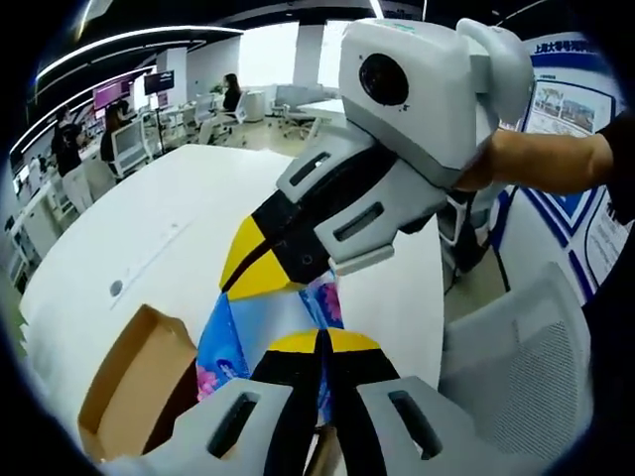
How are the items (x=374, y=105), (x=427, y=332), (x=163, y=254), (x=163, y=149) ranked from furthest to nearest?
(x=163, y=149), (x=163, y=254), (x=427, y=332), (x=374, y=105)

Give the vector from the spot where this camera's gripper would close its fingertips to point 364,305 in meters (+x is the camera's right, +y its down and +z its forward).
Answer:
(0.067, 0.063, 0.198)

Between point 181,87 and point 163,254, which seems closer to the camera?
point 163,254

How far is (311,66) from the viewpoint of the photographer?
359.7cm

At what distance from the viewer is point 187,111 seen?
269.1cm

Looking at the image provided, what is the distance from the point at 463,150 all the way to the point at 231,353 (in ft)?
0.490

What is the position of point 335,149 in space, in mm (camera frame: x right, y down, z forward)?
(6, -48, 110)

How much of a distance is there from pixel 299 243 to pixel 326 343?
52 mm

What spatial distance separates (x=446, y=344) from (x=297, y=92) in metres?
4.579

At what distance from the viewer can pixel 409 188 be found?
0.092 metres

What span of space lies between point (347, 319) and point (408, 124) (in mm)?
288

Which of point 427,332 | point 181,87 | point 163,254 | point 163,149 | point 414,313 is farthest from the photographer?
point 181,87

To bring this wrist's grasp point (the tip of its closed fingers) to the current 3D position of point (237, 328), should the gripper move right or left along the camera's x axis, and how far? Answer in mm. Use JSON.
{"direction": "left", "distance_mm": 47}

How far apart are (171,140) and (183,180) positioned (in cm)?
391.1

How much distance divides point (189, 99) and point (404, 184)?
24.064ft

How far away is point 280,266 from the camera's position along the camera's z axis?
99 millimetres

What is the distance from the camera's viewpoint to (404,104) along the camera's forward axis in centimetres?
6.5

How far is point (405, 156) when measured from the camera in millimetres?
90

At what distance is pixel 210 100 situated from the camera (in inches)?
107.64

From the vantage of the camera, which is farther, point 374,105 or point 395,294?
point 395,294

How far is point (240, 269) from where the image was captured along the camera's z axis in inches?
4.33

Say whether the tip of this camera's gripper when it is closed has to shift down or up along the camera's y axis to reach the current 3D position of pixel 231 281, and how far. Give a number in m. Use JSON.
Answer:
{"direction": "up", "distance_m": 0.024}

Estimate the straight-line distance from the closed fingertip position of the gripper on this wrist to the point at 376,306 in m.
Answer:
0.226

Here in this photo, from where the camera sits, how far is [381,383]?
0.054m

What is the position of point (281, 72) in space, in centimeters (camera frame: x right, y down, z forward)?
(-103.0, -386.0, 379.0)

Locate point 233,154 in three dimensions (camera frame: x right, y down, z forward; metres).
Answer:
(-0.362, -0.324, 0.735)
